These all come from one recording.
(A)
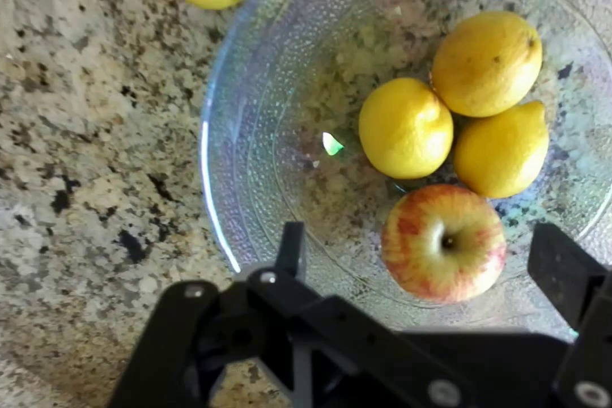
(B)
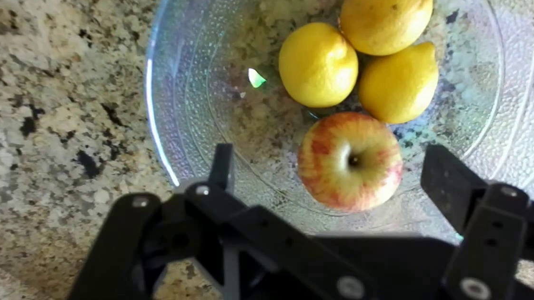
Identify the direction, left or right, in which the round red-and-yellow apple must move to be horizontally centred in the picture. left
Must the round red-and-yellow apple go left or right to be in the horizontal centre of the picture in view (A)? left
